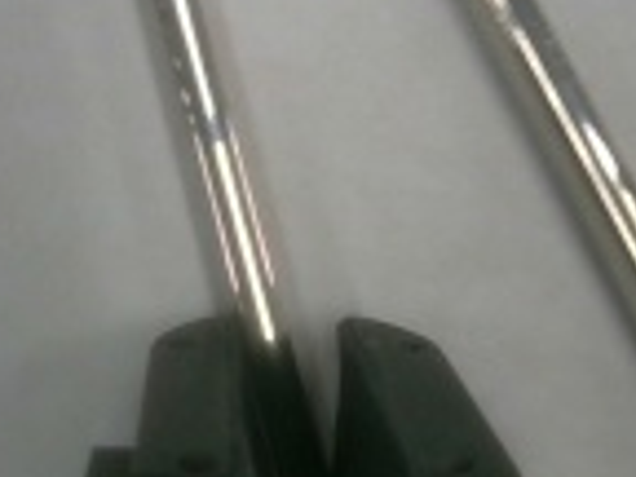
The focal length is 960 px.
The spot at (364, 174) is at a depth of 110 mm.
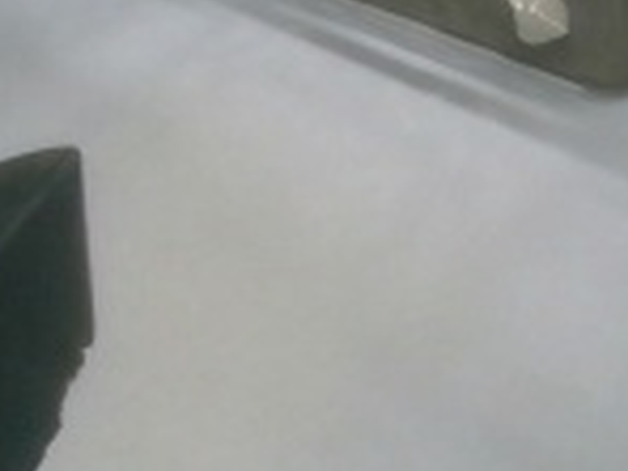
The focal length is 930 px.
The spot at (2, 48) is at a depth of 353 mm.
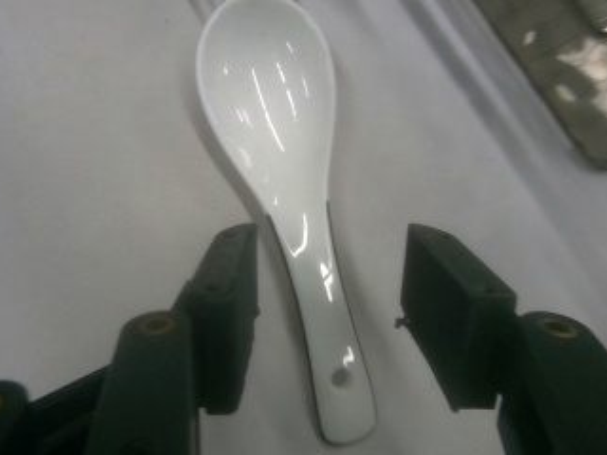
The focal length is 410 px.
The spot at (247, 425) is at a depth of 118 mm.
